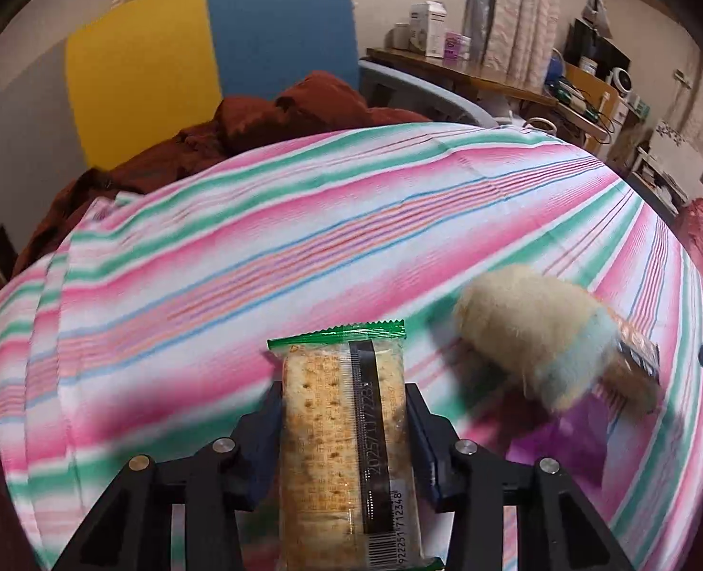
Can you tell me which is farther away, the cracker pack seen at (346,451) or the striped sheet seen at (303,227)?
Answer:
the striped sheet
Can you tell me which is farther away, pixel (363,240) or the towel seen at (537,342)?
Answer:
pixel (363,240)
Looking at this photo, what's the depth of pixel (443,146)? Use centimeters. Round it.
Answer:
about 26 centimeters
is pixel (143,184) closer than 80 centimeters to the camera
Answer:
yep
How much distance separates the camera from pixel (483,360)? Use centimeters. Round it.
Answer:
about 13 centimeters
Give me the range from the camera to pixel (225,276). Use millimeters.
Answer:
about 156 millimeters
